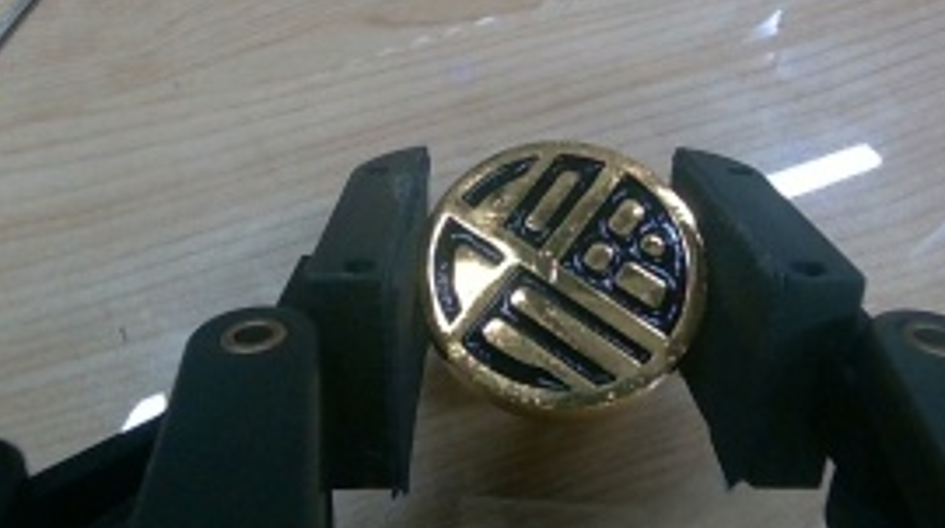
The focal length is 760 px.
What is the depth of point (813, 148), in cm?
12.9
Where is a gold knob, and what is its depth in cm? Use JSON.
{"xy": [565, 281], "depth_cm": 8.7}
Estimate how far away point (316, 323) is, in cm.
7.4
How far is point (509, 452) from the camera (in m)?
0.109
